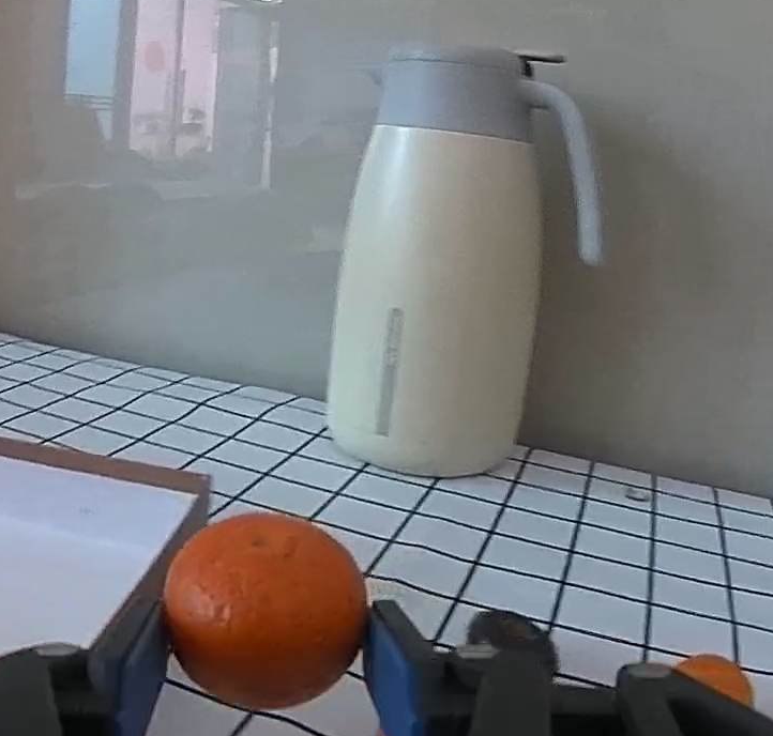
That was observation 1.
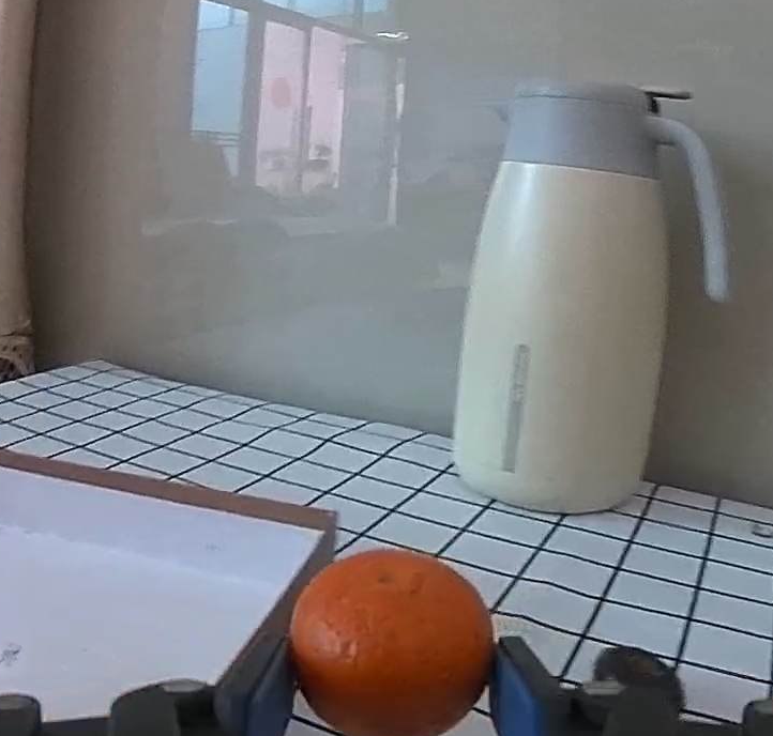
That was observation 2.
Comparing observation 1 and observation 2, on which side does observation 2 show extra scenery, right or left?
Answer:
Left.
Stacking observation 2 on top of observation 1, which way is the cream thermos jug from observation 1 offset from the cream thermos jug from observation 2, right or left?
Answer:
Left.
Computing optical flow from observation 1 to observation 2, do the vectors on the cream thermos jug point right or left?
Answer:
Right.
